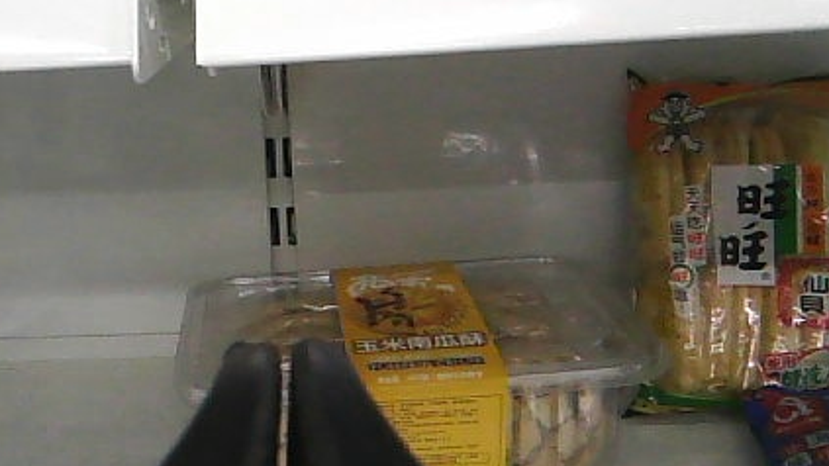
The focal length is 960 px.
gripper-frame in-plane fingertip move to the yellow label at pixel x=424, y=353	right 71 mm, then down 180 mm
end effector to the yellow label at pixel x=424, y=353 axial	303 mm
